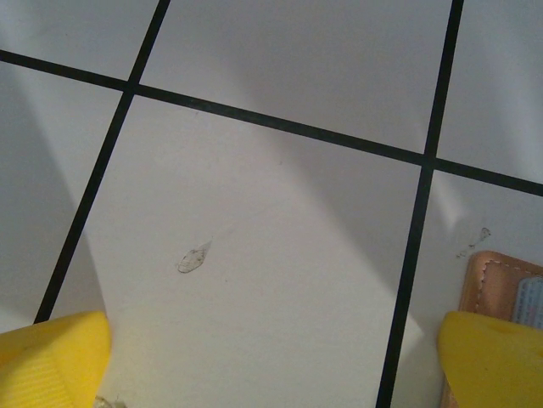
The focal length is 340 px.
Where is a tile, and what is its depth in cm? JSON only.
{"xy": [345, 67], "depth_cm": 11.2}
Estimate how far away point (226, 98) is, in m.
0.110
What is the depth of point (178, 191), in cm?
10.4
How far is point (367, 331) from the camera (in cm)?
9.5
